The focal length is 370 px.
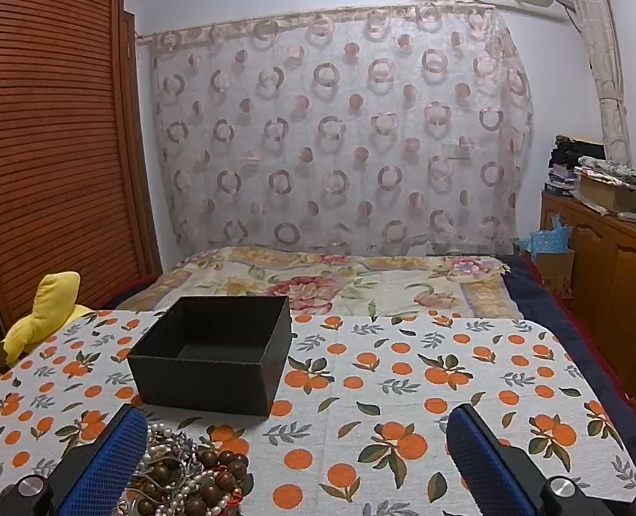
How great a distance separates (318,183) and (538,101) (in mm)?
1481

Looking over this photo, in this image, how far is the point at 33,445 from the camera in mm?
234

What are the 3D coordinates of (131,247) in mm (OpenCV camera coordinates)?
(-723, -59, 1312)

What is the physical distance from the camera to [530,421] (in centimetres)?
25.8

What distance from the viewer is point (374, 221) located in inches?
86.45

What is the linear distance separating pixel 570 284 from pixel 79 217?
2177mm

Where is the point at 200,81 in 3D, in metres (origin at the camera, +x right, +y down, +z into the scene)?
(-0.710, -1.131, 2.049)

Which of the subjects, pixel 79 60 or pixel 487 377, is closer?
pixel 487 377

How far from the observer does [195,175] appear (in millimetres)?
2232

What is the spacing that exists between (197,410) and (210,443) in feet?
0.150

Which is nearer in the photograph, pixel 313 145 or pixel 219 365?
pixel 219 365

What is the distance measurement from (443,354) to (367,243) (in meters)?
1.889

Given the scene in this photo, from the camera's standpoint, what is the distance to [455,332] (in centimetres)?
40.9

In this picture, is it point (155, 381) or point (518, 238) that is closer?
point (155, 381)

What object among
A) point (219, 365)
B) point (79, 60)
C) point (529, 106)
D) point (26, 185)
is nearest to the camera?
point (219, 365)

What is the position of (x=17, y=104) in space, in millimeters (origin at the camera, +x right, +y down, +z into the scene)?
(-815, -470, 711)

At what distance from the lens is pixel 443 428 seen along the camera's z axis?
0.265 meters

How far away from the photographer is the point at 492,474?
0.071 metres

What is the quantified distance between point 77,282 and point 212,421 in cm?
57.1

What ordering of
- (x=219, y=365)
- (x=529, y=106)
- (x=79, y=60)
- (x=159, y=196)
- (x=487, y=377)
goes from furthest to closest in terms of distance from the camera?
(x=159, y=196) → (x=529, y=106) → (x=79, y=60) → (x=487, y=377) → (x=219, y=365)

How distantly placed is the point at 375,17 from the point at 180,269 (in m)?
1.768

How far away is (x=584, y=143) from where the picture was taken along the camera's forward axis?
163.0 centimetres

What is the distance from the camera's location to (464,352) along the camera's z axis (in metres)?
0.368
